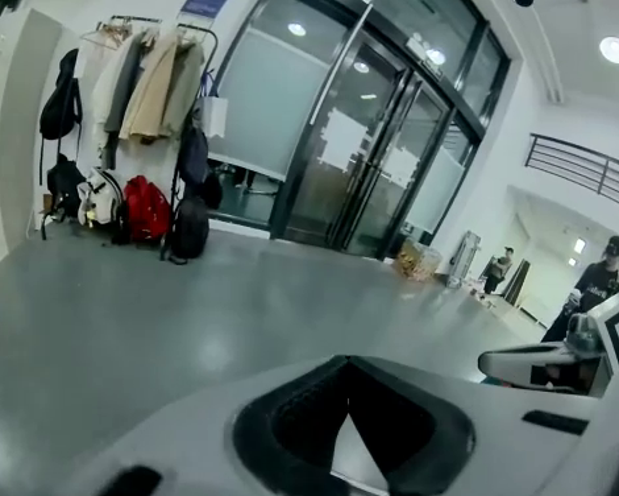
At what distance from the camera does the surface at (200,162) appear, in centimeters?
The estimated depth of the surface at (200,162) from the camera is 126.7 cm.
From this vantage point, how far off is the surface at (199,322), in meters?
The distance from the camera to the surface at (199,322) is 1.004 m.
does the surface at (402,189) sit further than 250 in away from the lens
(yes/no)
no
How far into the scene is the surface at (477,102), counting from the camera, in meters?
From the viewpoint of this photo, the surface at (477,102) is 2.280 m away.
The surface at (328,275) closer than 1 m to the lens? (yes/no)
no
